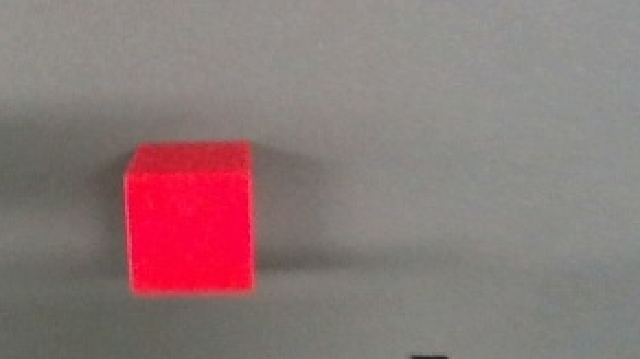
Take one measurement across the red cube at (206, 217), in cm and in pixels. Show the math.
True size ≈ 3.3 cm
Edge pixels: (128, 219), (253, 216)
Size in pixels = √((253 − 128)² + (219 − 216)²) = 125 px
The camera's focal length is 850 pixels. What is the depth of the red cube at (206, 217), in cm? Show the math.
Depth = focal length × true size / size in pixels = 850 × 3.3 / 125 = 22.4 cm
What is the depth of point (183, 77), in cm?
26.0
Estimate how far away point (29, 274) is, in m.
0.273
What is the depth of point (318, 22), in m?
0.256
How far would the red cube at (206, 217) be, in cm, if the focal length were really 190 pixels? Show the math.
Depth = focal length × true size / size in pixels = 190 × 3.3 / 125 = 5.0 cm
